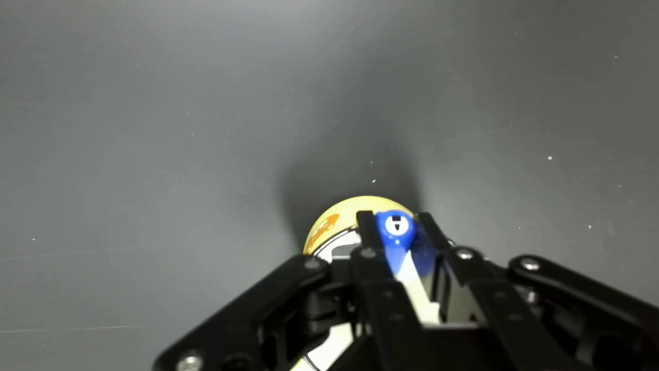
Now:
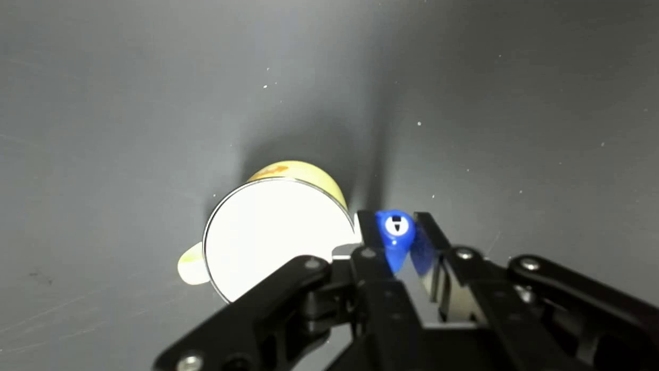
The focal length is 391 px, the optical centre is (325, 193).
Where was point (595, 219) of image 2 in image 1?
out of view
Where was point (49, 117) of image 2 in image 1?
[166, 292]
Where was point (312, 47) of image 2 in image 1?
[413, 124]
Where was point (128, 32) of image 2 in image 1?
[221, 180]
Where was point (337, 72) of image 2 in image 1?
[446, 139]
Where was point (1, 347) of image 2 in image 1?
out of view
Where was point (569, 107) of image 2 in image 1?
out of view
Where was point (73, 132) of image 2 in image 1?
[194, 298]
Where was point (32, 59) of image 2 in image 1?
[134, 241]
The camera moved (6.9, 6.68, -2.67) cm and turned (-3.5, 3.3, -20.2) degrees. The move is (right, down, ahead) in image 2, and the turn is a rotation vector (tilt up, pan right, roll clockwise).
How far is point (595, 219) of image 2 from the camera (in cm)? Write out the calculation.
Match in image 1: out of view, so can't triangulate
Depth by eye ≈ 32.7 cm
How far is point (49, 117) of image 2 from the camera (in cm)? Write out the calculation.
Match in image 1: (166, 292)
Lens distortion: small
Without the rotation = (166, 292) rotated by (3.5, -3.3, 20.2) degrees = (120, 204)
Shift in y = 204 - 117 = 87 px
Pixels from centre = 204 - 193 = 11 px
Depth = (focal length × move down - pixels from centre × move ahead) / shift = (391 × 6.68 - 11 × (-2.67)) / 87 = (2611.88 - (-29.37)) / 87 = 2641.25 / 87 = 30.4 cm
